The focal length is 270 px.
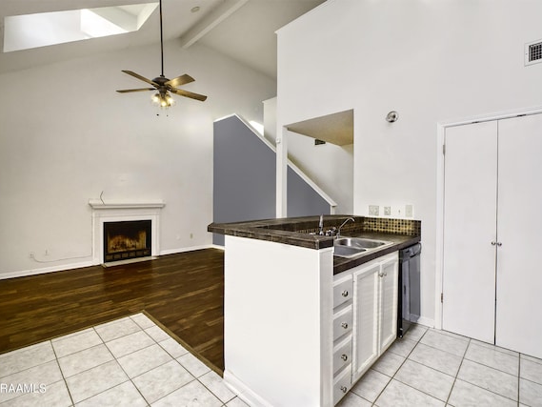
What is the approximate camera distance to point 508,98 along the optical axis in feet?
7.50

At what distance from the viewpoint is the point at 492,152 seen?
2.37 meters

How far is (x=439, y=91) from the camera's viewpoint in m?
2.63

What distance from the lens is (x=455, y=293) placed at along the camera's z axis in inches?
101

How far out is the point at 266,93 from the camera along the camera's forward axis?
8006 mm

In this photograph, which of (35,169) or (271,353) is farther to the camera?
(35,169)

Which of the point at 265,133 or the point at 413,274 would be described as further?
the point at 265,133

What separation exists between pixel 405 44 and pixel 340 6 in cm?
103

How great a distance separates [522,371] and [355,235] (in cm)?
153

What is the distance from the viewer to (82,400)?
170 centimetres

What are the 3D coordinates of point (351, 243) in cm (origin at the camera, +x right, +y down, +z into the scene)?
(76, 38, 258)

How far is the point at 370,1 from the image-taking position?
3.03m

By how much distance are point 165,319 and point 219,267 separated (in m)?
2.06

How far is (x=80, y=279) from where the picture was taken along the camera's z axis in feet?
13.4

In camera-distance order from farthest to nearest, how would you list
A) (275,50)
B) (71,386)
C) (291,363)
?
(275,50), (71,386), (291,363)

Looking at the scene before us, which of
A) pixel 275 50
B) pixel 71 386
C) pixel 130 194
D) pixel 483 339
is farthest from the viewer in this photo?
pixel 275 50

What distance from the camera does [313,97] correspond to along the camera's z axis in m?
3.56

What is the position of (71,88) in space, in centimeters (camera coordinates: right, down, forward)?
(-342, -198, 459)

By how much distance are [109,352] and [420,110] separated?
3.61 metres

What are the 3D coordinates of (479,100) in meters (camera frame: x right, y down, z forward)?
(1.84, -0.91, 2.42)

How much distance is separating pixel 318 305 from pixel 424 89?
2.49 metres

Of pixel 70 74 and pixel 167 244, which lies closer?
pixel 70 74

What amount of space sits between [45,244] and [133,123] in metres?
2.64
